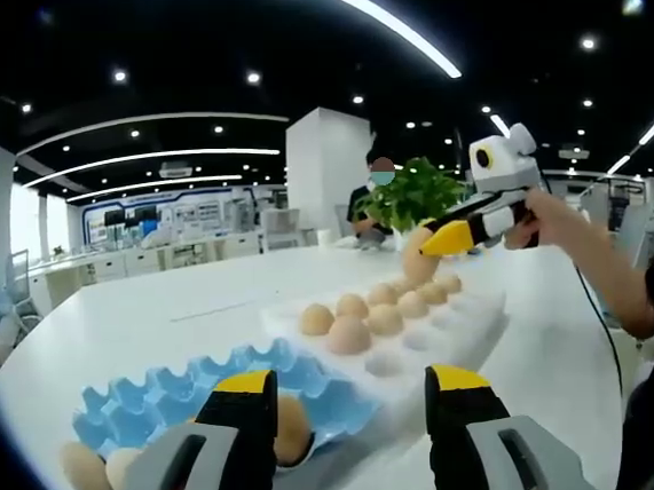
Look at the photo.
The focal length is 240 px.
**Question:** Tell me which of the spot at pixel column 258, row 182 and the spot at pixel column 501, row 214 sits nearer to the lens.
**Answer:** spot at pixel column 501, row 214

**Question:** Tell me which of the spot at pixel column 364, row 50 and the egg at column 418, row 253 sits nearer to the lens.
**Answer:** egg at column 418, row 253

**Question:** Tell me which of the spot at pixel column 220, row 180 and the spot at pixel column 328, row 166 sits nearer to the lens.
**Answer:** spot at pixel column 328, row 166

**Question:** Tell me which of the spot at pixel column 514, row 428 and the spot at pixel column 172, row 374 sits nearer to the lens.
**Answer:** spot at pixel column 514, row 428

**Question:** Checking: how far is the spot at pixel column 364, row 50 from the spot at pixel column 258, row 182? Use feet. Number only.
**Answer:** 13.5

